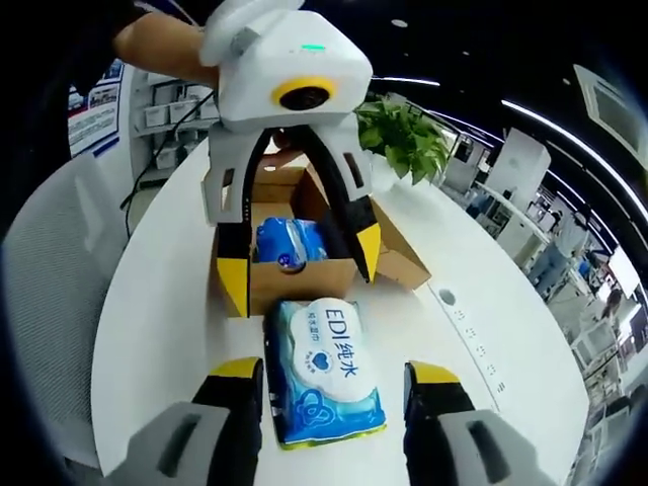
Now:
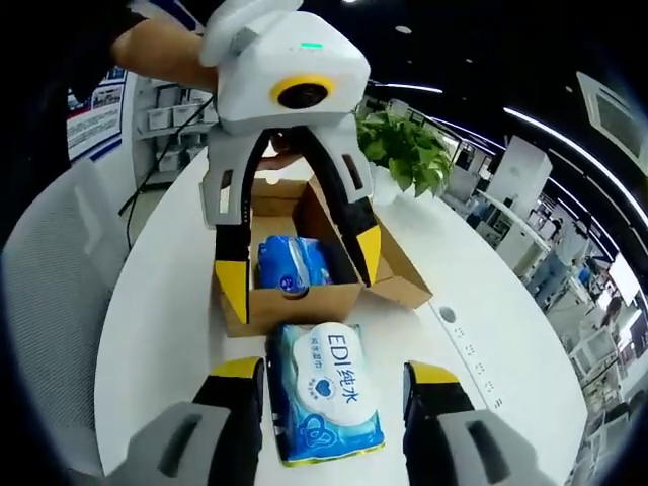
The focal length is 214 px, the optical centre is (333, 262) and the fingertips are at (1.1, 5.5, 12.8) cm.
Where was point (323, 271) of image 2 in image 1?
[321, 250]
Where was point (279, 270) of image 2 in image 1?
[277, 249]
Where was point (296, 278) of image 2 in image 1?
[293, 256]
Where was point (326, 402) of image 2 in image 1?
[324, 376]
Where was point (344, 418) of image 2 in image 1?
[343, 393]
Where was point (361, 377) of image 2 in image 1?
[360, 351]
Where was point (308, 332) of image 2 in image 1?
[305, 307]
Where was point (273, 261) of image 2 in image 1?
[271, 241]
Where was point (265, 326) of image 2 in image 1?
[263, 303]
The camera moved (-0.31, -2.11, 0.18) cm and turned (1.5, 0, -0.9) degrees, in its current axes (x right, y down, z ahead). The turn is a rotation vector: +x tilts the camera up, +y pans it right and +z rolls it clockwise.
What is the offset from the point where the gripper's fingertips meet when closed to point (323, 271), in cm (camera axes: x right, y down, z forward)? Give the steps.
Same point in image 1: (321, 250)
Lens distortion: small
Without the rotation = (321, 250) rotated by (-1.5, 0, 0.9) degrees = (321, 255)
Parallax in y = 255 − 271 = -16 px
Pixels from centre = 255 − 262 = -7 px
Depth = (focal length × move down − pixels from centre × move ahead) / parallax = (214 × (-2.11) − (-7) × 0.18) / (-16) = (-451.54 − (-1.26)) / (-16) = -450.28 / (-16) = 28.1 cm
Right of the camera = (x − centre x) × depth / focal length = (323 − 333) × 28.1 / 214 = -1.3 cm
Down from the camera = (y − centre y) × depth / focal length = (271 − 262) × 28.1 / 214 = 1.2 cm
Offset = (right, down, depth) − fingertips = (-1.3, 1.2, 28.1) − (1.1, 5.5, 12.8) = (-2.4, -4.3, 15.3) cm
Between the fingers? no
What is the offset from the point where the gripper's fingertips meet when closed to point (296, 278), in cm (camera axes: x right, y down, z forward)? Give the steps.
Same point in image 1: (293, 256)
Lens distortion: small
Without the rotation = (293, 256) rotated by (-1.5, 0, 0.9) degrees = (293, 261)
Parallax in y = 261 − 278 = -17 px
Pixels from centre = 261 − 262 = -1 px
Depth = (focal length × move down − pixels from centre × move ahead) / parallax = (214 × (-2.11) − (-1) × 0.18) / (-17) = (-451.54 − (-0.18)) / (-17) = -451.36 / (-17) = 26.6 cm
Right of the camera ≈ -4.7 cm
Down from the camera ≈ 2.1 cm
Offset = (right, down, depth) − fingertips = (-4.7, 2.1, 26.6) − (1.1, 5.5, 12.8) = (-5.8, -3.4, 13.8) cm
Between the fingers? no
